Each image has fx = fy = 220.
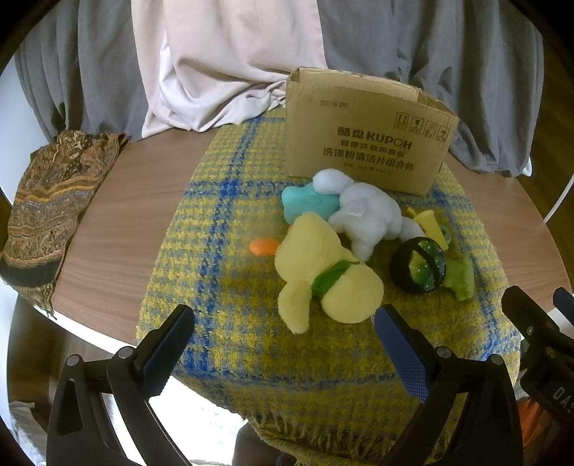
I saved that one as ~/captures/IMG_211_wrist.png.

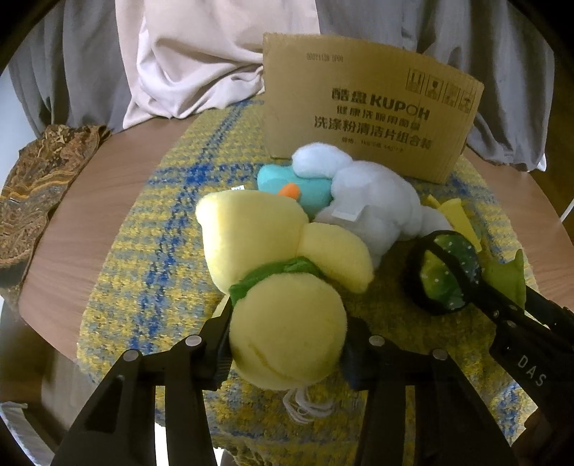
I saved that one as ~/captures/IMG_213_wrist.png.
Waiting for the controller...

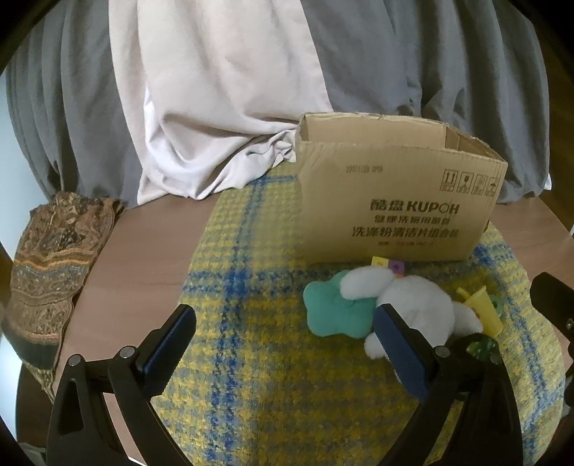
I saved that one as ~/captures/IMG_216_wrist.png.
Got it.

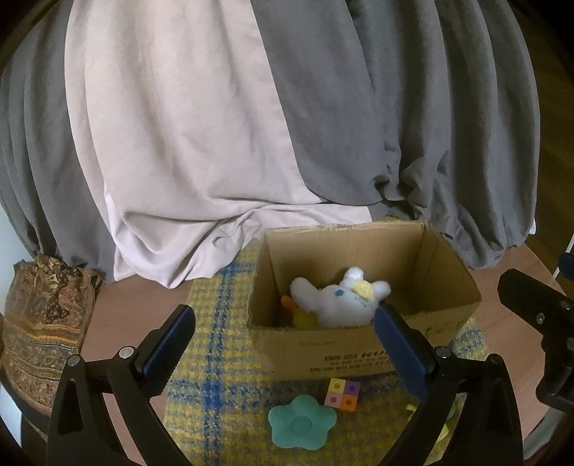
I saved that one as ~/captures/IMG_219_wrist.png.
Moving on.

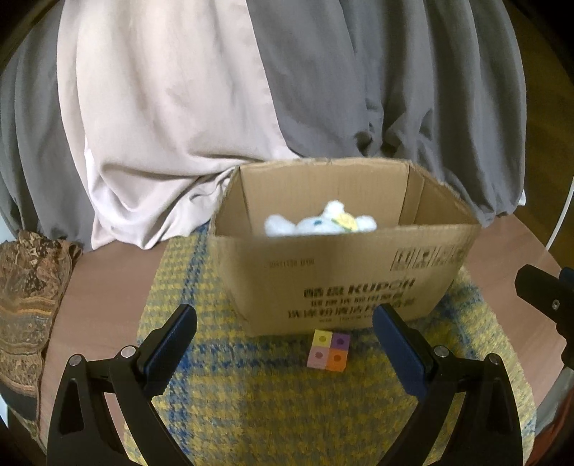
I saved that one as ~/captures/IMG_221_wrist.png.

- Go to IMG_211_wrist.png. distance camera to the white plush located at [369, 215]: 0.204 meters.
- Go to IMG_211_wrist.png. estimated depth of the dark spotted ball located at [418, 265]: 0.183 meters.
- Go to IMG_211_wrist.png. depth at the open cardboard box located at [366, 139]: 0.251 meters.
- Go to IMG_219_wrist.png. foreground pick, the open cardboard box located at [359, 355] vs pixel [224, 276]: The open cardboard box located at [359, 355].
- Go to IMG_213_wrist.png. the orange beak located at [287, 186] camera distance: 0.160 meters.
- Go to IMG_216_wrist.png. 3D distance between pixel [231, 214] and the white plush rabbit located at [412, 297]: 0.316 meters.
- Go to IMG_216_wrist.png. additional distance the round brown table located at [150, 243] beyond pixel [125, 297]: 0.088 meters.
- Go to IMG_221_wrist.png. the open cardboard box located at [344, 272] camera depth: 0.164 meters.
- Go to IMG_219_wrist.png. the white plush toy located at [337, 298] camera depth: 0.229 meters.
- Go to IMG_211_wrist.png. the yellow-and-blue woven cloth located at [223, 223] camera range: 0.285 meters.
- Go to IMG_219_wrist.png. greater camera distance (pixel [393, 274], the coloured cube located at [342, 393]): Pixel [393, 274].
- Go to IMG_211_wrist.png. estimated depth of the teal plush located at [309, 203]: 0.265 meters.
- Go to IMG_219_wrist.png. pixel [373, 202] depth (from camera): 0.499 meters.
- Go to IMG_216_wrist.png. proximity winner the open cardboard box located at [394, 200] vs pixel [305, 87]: The open cardboard box located at [394, 200].
